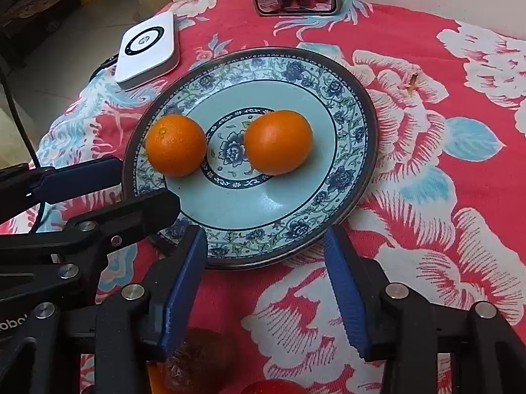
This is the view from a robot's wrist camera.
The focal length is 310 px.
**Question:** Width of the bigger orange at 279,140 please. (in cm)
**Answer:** ~3.3 centimeters

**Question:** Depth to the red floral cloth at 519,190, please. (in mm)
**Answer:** ~124 millimeters

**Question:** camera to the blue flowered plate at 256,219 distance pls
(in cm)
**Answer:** ~15.0 centimeters

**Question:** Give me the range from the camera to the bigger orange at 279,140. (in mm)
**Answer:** ~143 millimeters

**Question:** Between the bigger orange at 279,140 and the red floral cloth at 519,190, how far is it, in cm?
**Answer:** ~13.3 centimeters

